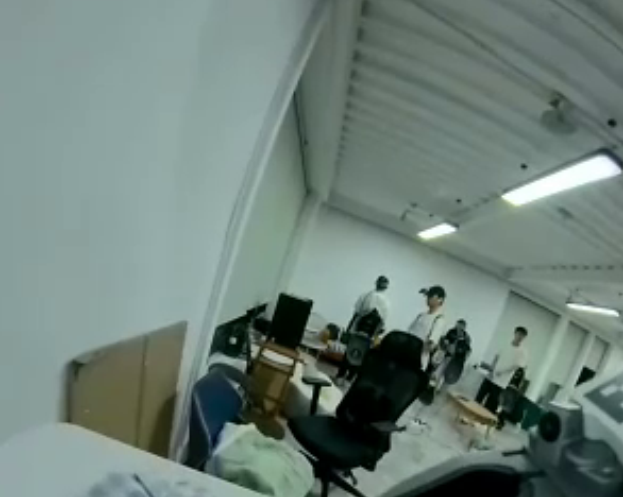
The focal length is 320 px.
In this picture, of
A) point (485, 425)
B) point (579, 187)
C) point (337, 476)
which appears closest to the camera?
point (337, 476)

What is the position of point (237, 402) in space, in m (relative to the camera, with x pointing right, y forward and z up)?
(-0.350, 1.319, -0.682)

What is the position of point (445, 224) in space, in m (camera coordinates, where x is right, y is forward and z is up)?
(1.772, 4.258, 0.388)

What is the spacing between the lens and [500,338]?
4455 millimetres

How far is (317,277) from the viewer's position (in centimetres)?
486.2

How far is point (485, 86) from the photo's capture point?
2.055 m

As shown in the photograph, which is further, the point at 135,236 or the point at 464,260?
the point at 464,260

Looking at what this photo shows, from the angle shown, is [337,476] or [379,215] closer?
[337,476]

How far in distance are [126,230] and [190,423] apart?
717 mm

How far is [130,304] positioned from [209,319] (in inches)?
25.35

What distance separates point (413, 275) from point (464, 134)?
98.94 inches

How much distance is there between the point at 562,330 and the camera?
4324 millimetres

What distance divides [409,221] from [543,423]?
4782 millimetres

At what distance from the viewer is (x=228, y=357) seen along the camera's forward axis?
9.086 ft

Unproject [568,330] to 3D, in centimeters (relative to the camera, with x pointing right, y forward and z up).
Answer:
(425.8, 435.4, -105.6)

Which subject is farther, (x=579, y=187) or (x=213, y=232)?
(x=579, y=187)

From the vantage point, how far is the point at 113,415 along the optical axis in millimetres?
668

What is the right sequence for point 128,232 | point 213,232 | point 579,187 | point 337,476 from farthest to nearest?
point 579,187 → point 337,476 → point 213,232 → point 128,232

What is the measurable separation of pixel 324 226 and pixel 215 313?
3672mm

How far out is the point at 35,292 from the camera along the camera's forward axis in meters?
0.426

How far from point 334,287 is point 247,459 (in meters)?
3.870

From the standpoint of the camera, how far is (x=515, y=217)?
11.457ft

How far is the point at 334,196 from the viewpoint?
5159 millimetres
